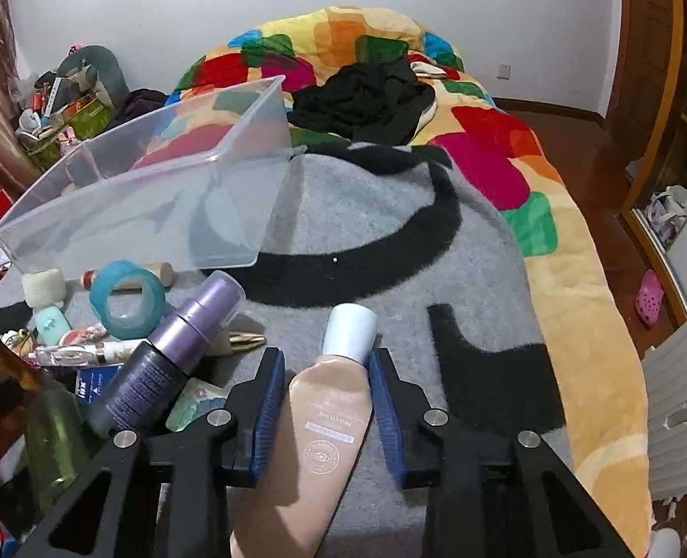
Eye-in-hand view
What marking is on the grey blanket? Thick black curved shapes
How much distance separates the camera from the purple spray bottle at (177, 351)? The depth is 10.6 centimeters.
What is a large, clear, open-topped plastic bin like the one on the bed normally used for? Storing and organizing things
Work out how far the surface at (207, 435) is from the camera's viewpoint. 6.7 centimeters from the camera.
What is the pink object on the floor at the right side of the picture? It is a pink clog-style shoe with holes in it.
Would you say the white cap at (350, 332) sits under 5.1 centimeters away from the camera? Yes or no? no
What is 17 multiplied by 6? 17 multiplied by 6 is 102.
